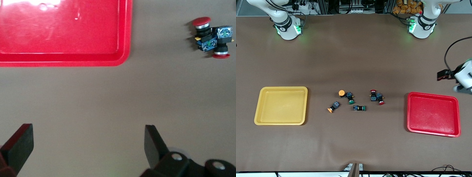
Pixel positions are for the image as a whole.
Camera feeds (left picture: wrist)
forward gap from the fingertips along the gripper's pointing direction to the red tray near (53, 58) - 29.0 centimeters
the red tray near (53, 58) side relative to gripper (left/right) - left
